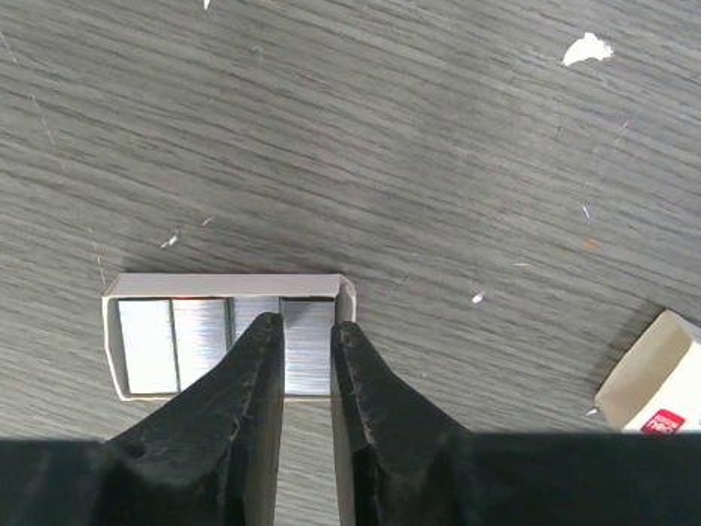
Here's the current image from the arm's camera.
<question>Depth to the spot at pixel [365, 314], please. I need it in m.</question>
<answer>0.167 m</answer>
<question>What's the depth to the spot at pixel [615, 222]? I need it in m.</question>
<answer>0.160 m</answer>
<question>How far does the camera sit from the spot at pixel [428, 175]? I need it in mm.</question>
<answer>153 mm</answer>
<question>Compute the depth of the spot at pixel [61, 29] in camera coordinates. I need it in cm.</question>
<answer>13.6 cm</answer>
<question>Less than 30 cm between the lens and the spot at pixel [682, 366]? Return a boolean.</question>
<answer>true</answer>
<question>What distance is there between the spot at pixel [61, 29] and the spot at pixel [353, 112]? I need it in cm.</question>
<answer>6.6 cm</answer>
